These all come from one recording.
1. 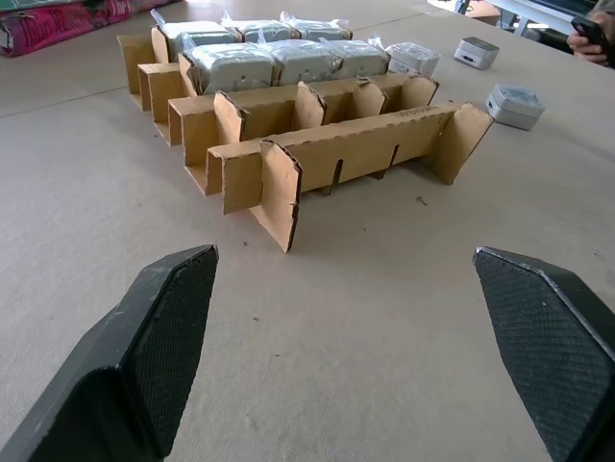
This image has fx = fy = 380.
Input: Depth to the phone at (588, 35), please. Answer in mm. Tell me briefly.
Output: Roughly 649 millimeters.
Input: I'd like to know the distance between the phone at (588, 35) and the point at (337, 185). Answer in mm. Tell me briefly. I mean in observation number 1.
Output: Somewhere around 707 millimeters.
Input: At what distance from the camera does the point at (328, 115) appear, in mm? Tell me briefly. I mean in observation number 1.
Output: 238 millimeters, roughly.
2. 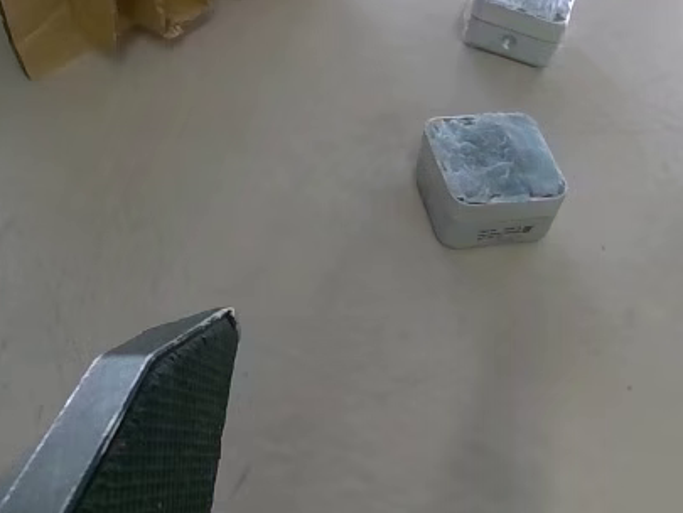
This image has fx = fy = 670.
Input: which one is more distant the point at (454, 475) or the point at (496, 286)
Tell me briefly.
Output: The more distant is the point at (496, 286).
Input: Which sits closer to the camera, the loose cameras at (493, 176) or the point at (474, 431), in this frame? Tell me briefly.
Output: The point at (474, 431) is closer to the camera.
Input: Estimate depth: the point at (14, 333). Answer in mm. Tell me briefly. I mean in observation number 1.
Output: Roughly 131 millimeters from the viewpoint.
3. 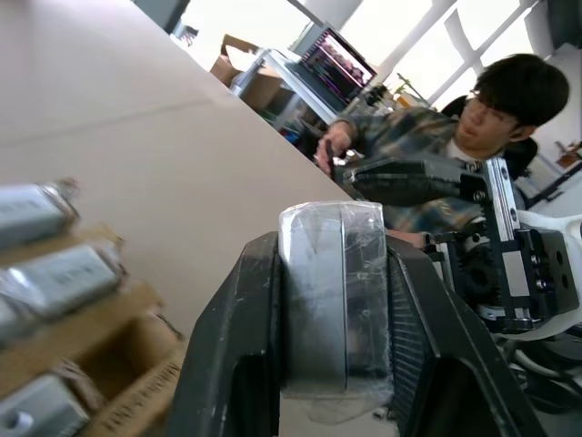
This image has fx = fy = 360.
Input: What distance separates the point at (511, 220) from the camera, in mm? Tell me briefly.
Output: Its depth is about 155 millimeters.
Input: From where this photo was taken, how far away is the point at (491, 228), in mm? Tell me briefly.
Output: About 158 millimeters from the camera.
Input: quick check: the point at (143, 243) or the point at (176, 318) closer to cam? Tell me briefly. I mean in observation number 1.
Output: The point at (176, 318) is closer to the camera.
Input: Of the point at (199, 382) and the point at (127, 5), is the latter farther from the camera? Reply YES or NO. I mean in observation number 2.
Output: YES.
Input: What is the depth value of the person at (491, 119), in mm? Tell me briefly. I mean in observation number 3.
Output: Depth: 902 millimeters.
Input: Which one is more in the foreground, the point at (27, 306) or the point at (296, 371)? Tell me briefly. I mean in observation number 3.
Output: That's the point at (296, 371).
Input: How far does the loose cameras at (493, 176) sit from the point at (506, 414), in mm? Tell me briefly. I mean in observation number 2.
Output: That's roughly 75 millimeters.
